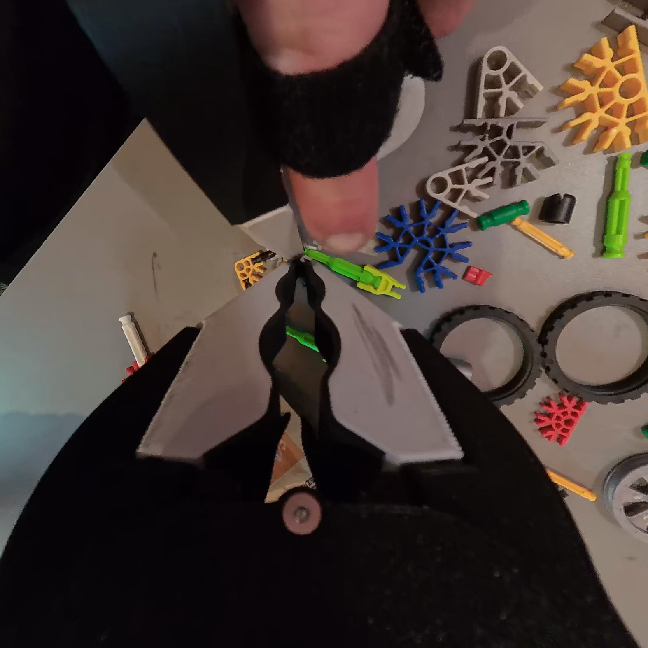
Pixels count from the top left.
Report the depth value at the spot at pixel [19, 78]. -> ~161 mm
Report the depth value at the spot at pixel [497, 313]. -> ~139 mm
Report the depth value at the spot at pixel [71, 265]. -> ~171 mm
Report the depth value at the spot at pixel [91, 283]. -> ~172 mm
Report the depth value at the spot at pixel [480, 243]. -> ~139 mm
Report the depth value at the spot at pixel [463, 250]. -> ~141 mm
